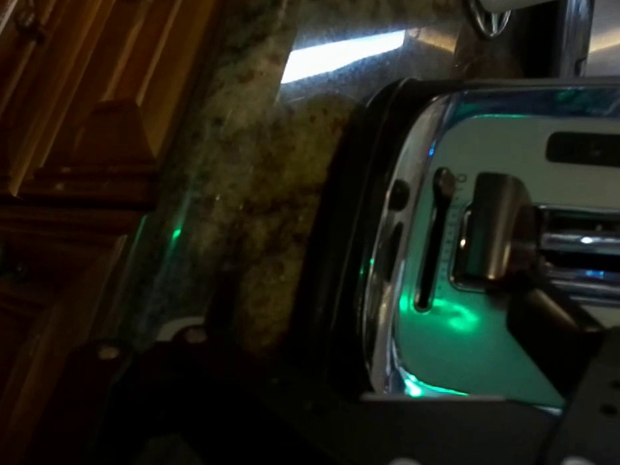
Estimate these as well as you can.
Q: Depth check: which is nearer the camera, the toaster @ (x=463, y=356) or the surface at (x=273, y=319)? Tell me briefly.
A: The toaster @ (x=463, y=356) is closer.
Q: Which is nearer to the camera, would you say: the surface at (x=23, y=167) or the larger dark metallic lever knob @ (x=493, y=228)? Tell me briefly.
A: The larger dark metallic lever knob @ (x=493, y=228) is nearer.
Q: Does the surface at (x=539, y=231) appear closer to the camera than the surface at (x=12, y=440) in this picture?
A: yep
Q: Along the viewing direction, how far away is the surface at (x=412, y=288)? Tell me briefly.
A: Maybe 185 mm.
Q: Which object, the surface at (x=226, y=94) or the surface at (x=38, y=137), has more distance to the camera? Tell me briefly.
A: The surface at (x=38, y=137) is deeper.
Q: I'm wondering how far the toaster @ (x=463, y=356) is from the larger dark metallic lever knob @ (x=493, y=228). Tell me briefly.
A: Somewhere around 45 mm.
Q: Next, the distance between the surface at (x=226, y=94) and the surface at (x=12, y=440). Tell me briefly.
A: Approximately 177 mm.
